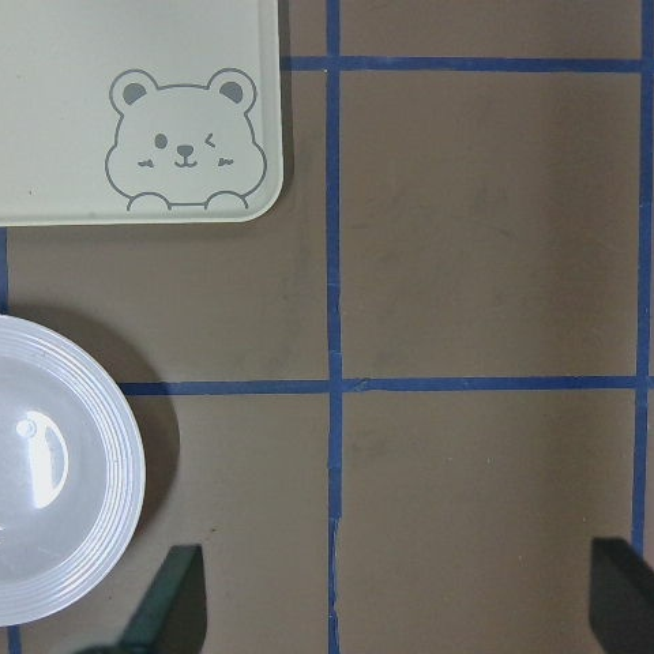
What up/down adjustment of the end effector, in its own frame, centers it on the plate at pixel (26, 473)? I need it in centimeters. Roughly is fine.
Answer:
For the arm to point straight at the plate at pixel (26, 473), its up/down shift in the end effector's frame is 8 cm down.
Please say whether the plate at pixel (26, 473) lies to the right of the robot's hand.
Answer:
No
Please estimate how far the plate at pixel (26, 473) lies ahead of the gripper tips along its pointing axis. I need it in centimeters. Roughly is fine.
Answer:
To be level with the plate at pixel (26, 473), the gripper must still advance 30 cm.
